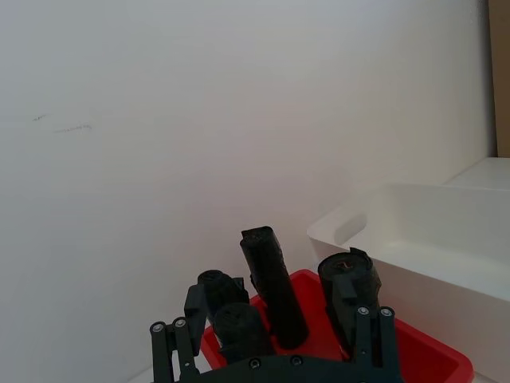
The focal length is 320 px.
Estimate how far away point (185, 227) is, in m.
0.458
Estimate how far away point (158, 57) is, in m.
0.414
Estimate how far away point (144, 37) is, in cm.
40.3
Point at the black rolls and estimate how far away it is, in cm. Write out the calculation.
Pixel: (271, 288)
Endpoints: (253, 228), (294, 347)
Size in the image = √((294 - 253)² + (347 - 228)²) = 126 px
Physical size ≈ 16.4 cm
Distance = focal length · physical size / size in the image = 320 · 16.4 / 126 = 41.7 cm
